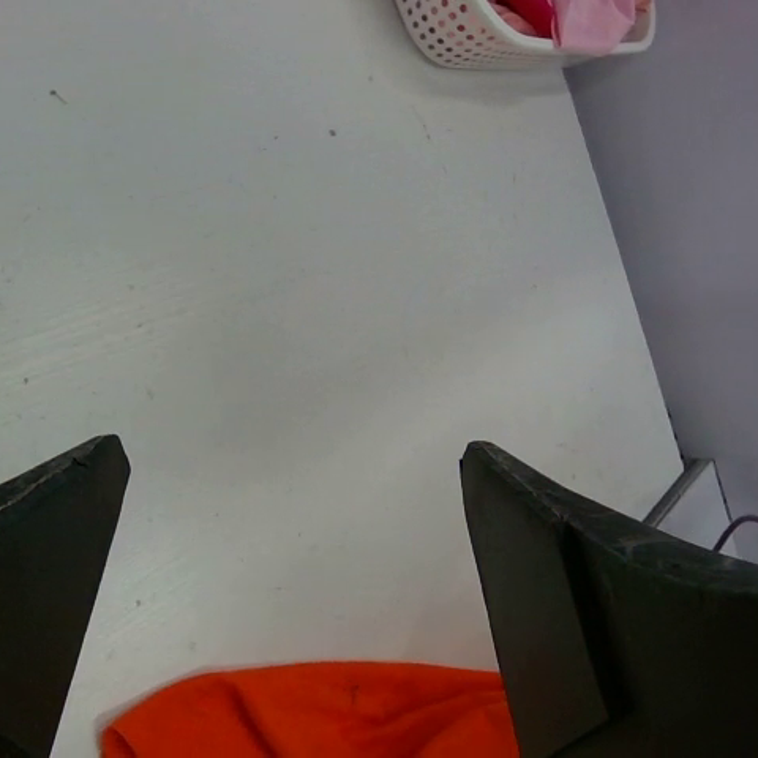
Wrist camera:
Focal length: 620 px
[request] depth of the orange-red fabric at column 308, row 709
Roughly is fine.
[reply] 395 millimetres
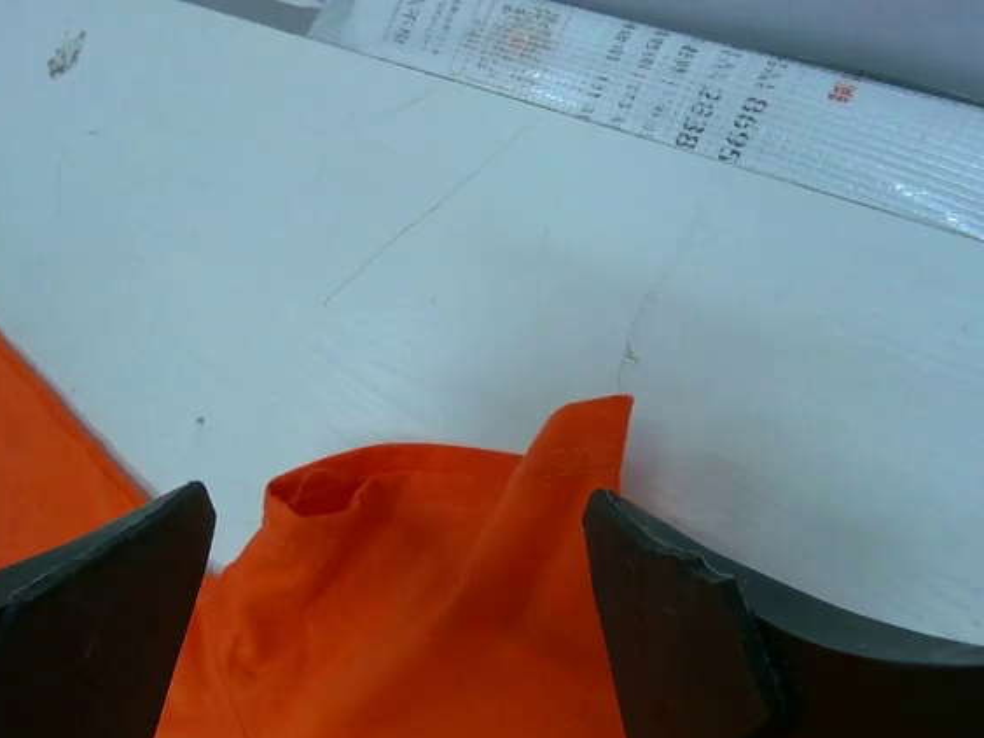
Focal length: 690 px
[request] depth of the orange cloth at column 392, row 674
Roughly is fine.
[reply] 207 millimetres
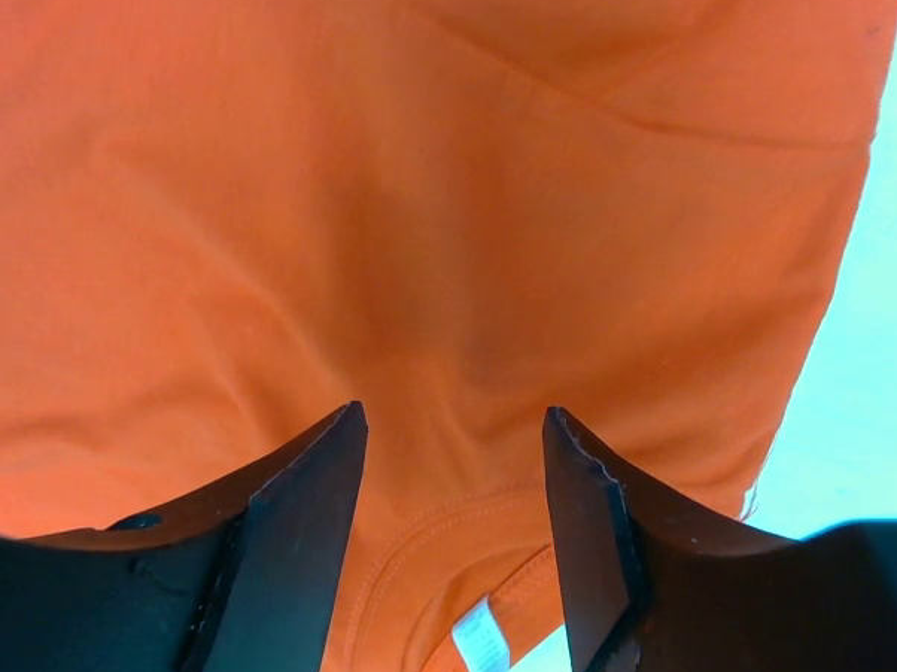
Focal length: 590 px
[request] depth of the orange-red fabric at column 462, row 212
Roughly is fine.
[reply] 161 millimetres
